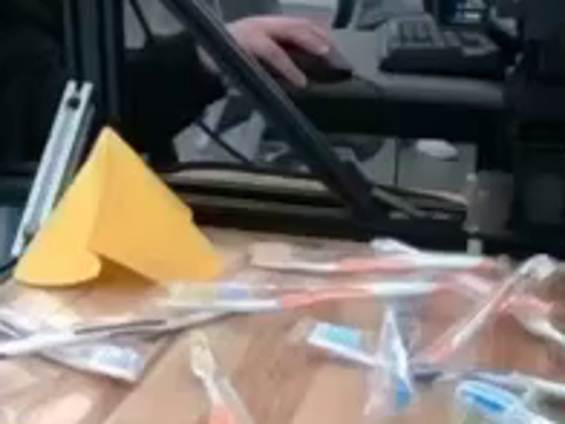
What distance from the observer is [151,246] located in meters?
0.659

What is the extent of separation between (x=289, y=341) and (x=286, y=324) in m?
0.024

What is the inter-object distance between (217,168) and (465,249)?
11.39 inches

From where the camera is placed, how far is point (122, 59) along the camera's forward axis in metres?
0.783

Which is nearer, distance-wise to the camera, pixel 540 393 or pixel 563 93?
pixel 540 393

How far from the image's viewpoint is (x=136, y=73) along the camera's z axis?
0.834 metres

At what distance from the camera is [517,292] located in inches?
24.78

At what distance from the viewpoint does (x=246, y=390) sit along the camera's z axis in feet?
1.674

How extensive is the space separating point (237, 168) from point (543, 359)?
17.56 inches

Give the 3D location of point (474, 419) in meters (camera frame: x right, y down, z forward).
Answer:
(0.092, 0.100, 0.436)

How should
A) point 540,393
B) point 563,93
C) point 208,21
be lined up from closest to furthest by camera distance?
point 540,393 → point 563,93 → point 208,21

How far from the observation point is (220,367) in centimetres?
53.1

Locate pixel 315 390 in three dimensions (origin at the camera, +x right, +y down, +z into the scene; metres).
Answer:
(0.019, 0.097, 0.509)

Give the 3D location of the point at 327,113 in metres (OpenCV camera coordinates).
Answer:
(0.057, -0.113, 1.123)

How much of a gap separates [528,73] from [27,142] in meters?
0.453

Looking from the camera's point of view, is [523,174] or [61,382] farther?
[523,174]

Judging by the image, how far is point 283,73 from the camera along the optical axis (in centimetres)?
111.6

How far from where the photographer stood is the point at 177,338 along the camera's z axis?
57.1 centimetres

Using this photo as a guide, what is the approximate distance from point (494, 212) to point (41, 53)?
41.8 centimetres

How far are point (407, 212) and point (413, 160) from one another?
396 millimetres

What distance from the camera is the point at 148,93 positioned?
836mm

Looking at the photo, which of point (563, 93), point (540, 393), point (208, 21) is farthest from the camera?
point (208, 21)
